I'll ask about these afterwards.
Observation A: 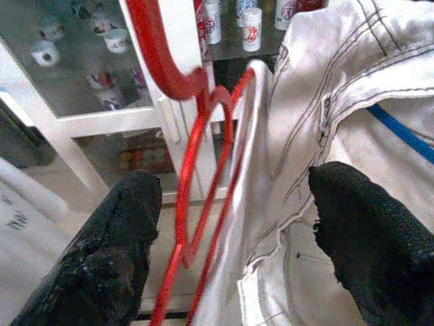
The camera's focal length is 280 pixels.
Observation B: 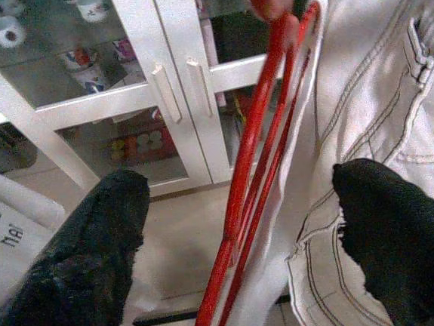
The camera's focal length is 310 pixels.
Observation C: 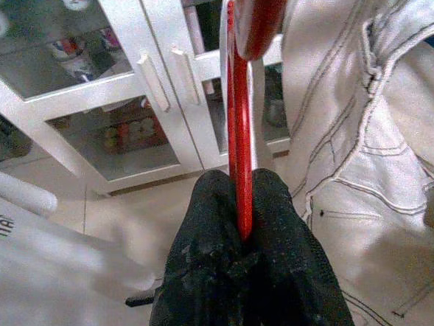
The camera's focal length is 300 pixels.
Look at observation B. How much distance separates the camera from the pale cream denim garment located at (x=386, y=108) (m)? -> 0.181
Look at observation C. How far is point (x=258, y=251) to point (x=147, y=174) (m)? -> 0.904
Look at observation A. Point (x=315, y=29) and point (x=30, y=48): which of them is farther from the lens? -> point (x=30, y=48)
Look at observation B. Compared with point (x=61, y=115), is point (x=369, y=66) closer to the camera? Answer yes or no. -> yes
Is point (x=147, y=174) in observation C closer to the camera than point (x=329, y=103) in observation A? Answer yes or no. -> no
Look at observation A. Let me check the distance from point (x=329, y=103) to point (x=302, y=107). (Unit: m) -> 0.052
